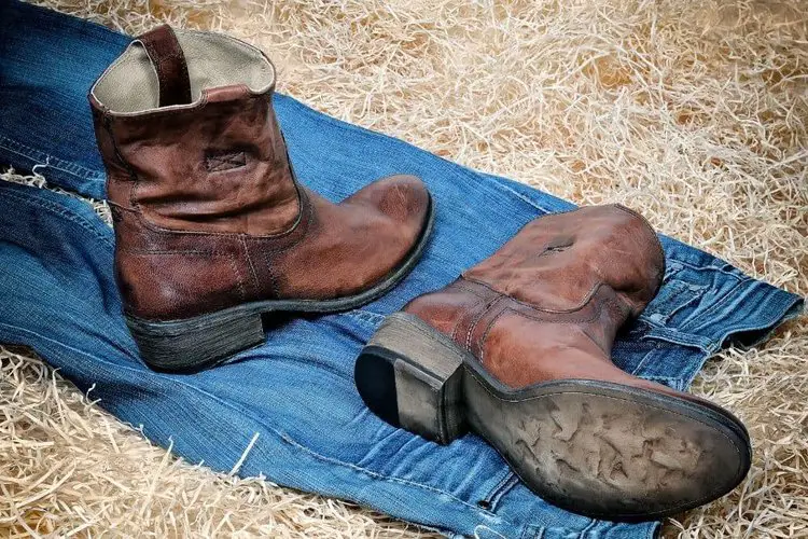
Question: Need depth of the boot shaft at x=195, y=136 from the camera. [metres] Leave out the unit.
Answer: 1.070

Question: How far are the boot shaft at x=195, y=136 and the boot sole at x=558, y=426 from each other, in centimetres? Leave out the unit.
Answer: 34.0

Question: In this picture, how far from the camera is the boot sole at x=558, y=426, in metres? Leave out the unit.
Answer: 0.982

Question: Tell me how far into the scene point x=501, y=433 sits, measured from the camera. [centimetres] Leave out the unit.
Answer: 102.9

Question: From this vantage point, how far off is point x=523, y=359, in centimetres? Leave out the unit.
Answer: 102.8

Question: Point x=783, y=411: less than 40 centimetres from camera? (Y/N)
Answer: N

